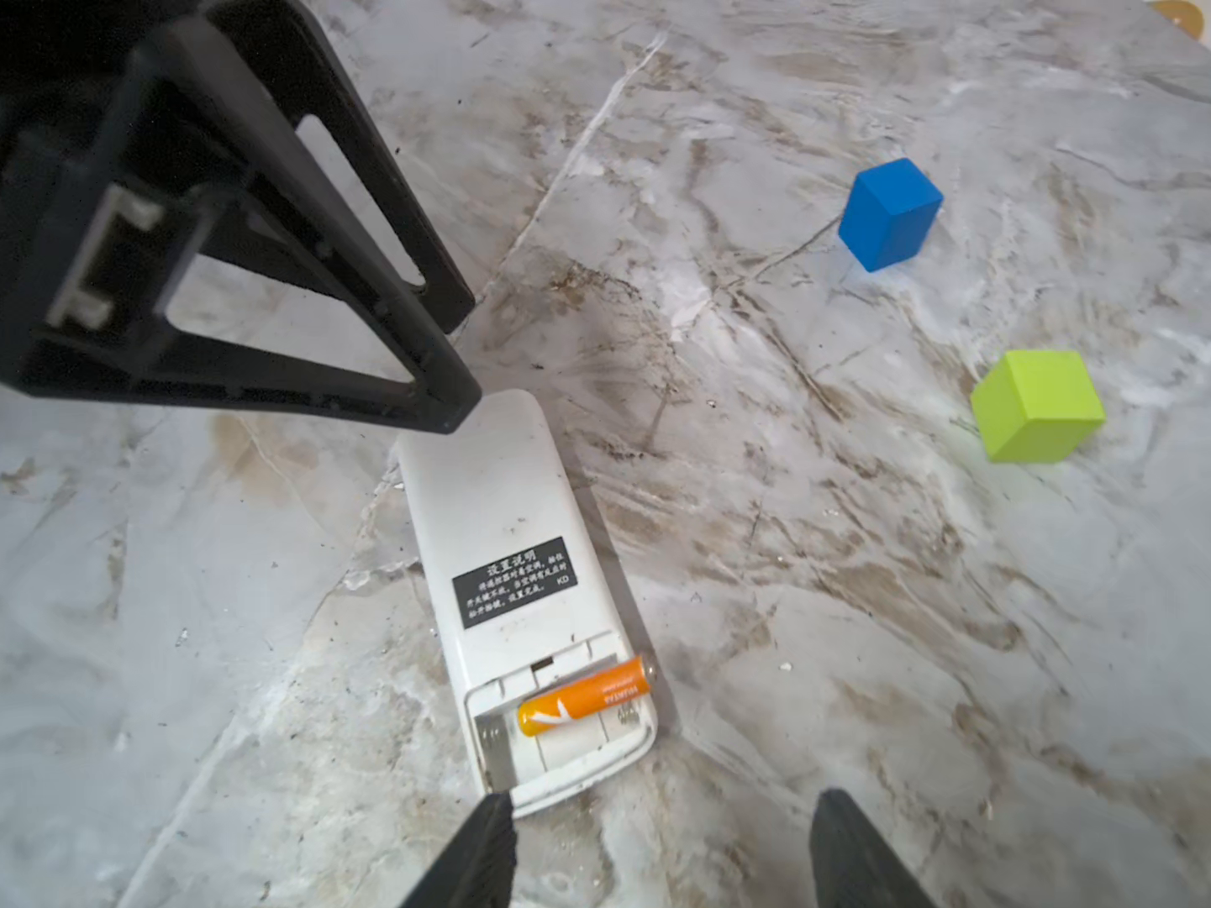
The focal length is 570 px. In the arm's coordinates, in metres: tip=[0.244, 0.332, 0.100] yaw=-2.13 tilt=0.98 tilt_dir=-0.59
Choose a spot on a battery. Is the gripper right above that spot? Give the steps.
Battery: at (618, 684)
Where the gripper would land: (646, 829)
Offset right in the image ≈ -0.009 m
Offset up in the image ≈ 0.035 m
Image right, in the arm's axes = (cos(yaw), sin(yaw)) = (cos(-2.13), sin(-2.13)) = (-0.531, -0.848)
Image up, in the arm's axes = (-sin(yaw), cos(yaw)) = (0.848, -0.531)
Move = offset right * image right + offset up * image up = -0.009 * (-0.531, -0.848) + 0.035 * (0.848, -0.531) = (0.034, -0.011) m
Goal = tip + move = (0.244, 0.332) + (0.034, -0.011) = (0.278, 0.321) m
Distance to move = sqrt(0.034^2 + (-0.011)^2) = 0.036 m
Lined up (within 0.02 m)? 0.036 >= 0.02, so no
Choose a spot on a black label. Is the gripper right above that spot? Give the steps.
Black label: at (534, 572)
Where the gripper would land: (646, 829)
Offset right in the image ≈ -0.037 m
Offset up in the image ≈ 0.068 m
Image right, in the arm's axes = (cos(yaw), sin(yaw)) = (cos(-2.13), sin(-2.13)) = (-0.531, -0.848)
Image up, in the arm's axes = (-sin(yaw), cos(yaw)) = (0.848, -0.531)
Move = offset right * image right + offset up * image up = -0.037 * (-0.531, -0.848) + 0.068 * (0.848, -0.531) = (0.077, -0.005) m
Goal = tip + move = (0.244, 0.332) + (0.077, -0.005) = (0.321, 0.327) m
Distance to move = sqrt(0.077^2 + (-0.005)^2) = 0.077 m
Lined up (within 0.02 m)? 0.077 >= 0.02, so no
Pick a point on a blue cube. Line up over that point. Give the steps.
Blue cube: at (892, 204)
Where the gripper would land: (646, 829)
Offset right in the image ≈ 0.106 m
Offset up in the image ≈ 0.226 m
Image right, in the arm's axes = (cos(yaw), sin(yaw)) = (cos(-2.13), sin(-2.13)) = (-0.531, -0.848)
Image up, in the arm's axes = (-sin(yaw), cos(yaw)) = (0.848, -0.531)
Move = offset right * image right + offset up * image up = 0.106 * (-0.531, -0.848) + 0.226 * (0.848, -0.531) = (0.135, -0.210) m
Goal = tip + move = (0.244, 0.332) + (0.135, -0.210) = (0.379, 0.122) m
Distance to move = sqrt(0.135^2 + (-0.210)^2) = 0.250 m
Lined up already (within 0.02 m)? 0.250 >= 0.02, so no
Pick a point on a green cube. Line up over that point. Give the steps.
Green cube: at (1039, 407)
Where the gripper would land: (646, 829)
Offset right in the image ≈ 0.141 m
Offset up in the image ≈ 0.125 m
Image right, in the arm's axes = (cos(yaw), sin(yaw)) = (cos(-2.13), sin(-2.13)) = (-0.531, -0.848)
Image up, in the arm's axes = (-sin(yaw), cos(yaw)) = (0.848, -0.531)
Move = offset right * image right + offset up * image up = 0.141 * (-0.531, -0.848) + 0.125 * (0.848, -0.531) = (0.031, -0.186) m
Goal = tip + move = (0.244, 0.332) + (0.031, -0.186) = (0.275, 0.146) m
Distance to move = sqrt(0.031^2 + (-0.186)^2) = 0.189 m
Lined up already (within 0.02 m)? 0.189 >= 0.02, so no
